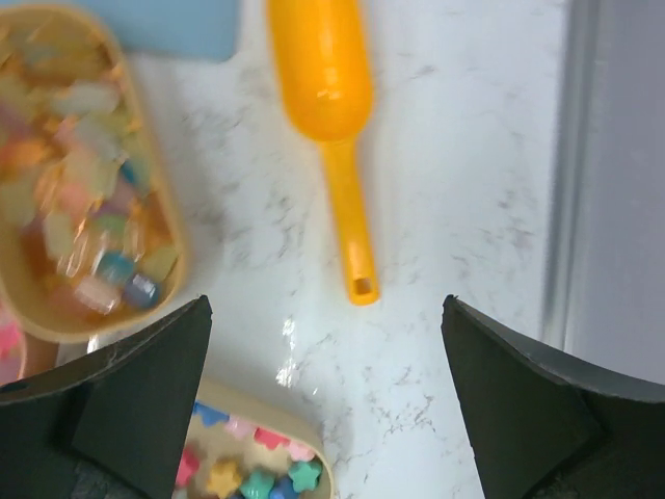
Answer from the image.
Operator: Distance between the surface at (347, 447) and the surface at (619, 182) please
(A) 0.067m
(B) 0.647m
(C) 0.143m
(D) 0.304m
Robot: (D)
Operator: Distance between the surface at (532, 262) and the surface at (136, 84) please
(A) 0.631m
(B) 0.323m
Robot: (B)
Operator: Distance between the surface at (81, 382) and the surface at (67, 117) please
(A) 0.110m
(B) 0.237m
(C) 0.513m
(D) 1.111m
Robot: (B)
